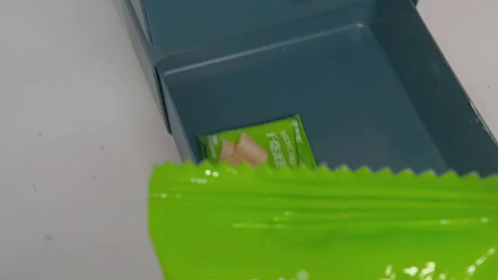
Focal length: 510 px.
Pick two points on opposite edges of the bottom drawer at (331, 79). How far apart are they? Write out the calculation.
Physical size ≈ 21.8 cm
Edges: (157, 69), (462, 87)
Size in the image = √((462 - 157)² + (87 - 69)²) = 306 px
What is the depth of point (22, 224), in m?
0.325
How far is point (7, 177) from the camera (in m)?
0.337
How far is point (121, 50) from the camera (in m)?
0.397
